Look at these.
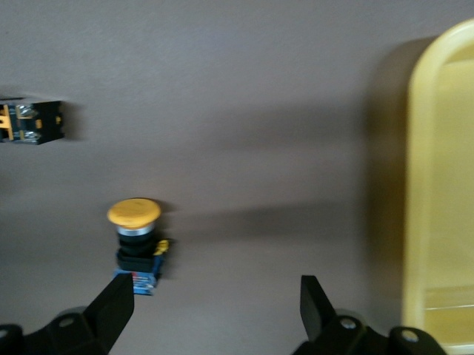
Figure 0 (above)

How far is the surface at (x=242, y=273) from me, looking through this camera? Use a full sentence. From the lens, the surface at (x=242, y=273) is about 26.4 centimeters away.
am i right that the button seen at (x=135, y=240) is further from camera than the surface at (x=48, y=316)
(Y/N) N
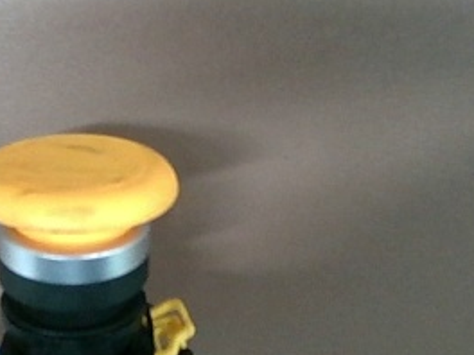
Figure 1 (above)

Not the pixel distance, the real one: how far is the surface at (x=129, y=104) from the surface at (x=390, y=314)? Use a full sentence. The straight-line distance between the surface at (x=129, y=104) and the surface at (x=390, y=314) is 8.4 centimeters.
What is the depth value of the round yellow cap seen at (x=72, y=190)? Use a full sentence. Along the camera's viewing axis, the round yellow cap seen at (x=72, y=190) is 11.5 centimeters out.
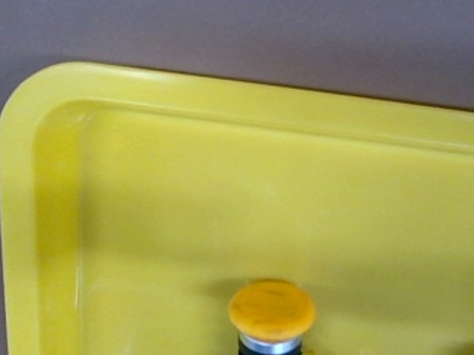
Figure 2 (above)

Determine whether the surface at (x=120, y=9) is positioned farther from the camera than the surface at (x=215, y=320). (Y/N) N
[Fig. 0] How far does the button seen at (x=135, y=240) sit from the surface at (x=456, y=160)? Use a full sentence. The Euclidean distance from the surface at (x=456, y=160) to the button seen at (x=135, y=240) measures 25.9 centimeters.
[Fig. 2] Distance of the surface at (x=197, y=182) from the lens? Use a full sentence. The estimated depth of the surface at (x=197, y=182) from the camera is 25.9 centimeters.
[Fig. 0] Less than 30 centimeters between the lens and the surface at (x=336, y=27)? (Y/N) Y
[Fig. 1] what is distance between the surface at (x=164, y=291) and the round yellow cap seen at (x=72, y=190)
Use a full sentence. The segment joining the surface at (x=164, y=291) and the round yellow cap seen at (x=72, y=190) has a length of 6.8 centimeters.
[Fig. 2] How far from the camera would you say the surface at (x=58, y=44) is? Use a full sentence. The range from the camera to the surface at (x=58, y=44) is 24.5 centimeters.
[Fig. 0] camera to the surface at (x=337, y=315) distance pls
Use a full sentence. The depth at the surface at (x=337, y=315) is 11.6 centimeters.
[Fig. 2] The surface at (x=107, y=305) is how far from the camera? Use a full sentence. The camera is separated from the surface at (x=107, y=305) by 28.5 centimeters.
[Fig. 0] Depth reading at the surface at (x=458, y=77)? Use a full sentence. The camera is separated from the surface at (x=458, y=77) by 20.3 centimeters.
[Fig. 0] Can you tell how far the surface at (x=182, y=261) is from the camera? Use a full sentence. The surface at (x=182, y=261) appears at a camera distance of 26.3 centimeters.
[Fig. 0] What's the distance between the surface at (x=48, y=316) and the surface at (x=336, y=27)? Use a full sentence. The segment joining the surface at (x=48, y=316) and the surface at (x=336, y=27) has a length of 37.2 centimeters.
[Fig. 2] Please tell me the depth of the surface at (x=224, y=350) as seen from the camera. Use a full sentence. The surface at (x=224, y=350) appears at a camera distance of 29.0 centimeters.
